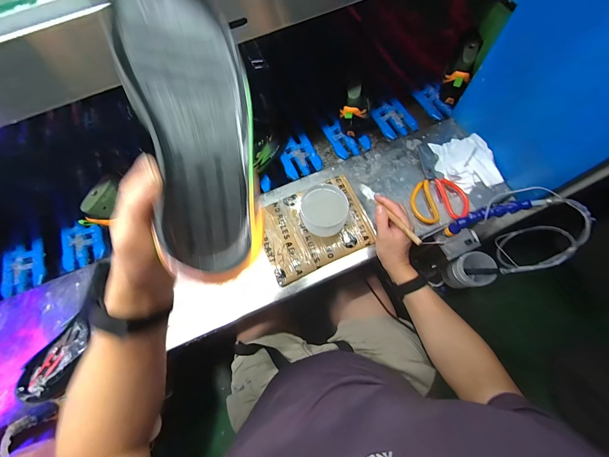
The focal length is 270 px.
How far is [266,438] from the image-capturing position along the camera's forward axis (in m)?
0.307

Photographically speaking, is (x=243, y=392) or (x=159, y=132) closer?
(x=159, y=132)

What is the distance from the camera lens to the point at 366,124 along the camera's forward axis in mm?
862

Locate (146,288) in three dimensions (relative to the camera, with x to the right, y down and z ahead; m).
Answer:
(-0.150, 0.057, 0.251)

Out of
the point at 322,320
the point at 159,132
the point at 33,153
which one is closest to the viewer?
the point at 159,132

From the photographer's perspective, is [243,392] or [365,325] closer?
[243,392]

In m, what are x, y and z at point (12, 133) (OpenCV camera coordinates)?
(-0.838, -0.274, 0.763)

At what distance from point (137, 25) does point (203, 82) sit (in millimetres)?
57

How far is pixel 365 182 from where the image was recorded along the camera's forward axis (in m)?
0.626

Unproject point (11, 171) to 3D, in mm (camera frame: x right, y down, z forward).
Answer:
(-821, -159, 744)

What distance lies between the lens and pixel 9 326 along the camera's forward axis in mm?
557

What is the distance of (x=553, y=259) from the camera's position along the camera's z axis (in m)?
0.522

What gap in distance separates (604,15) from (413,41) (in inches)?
19.59

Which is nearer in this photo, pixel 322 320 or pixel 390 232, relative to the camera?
pixel 390 232

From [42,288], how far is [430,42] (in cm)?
116.5

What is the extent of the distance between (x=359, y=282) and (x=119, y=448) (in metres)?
0.590

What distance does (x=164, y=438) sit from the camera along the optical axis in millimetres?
931

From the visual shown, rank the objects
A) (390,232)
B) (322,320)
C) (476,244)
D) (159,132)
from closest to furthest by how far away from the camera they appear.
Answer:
(159,132) < (390,232) < (476,244) < (322,320)

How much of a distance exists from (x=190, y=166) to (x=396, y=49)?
2.944ft

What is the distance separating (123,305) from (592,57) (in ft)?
2.411

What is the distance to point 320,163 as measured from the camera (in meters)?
0.691

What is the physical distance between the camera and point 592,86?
1.449 feet

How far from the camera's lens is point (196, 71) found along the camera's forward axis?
0.762ft
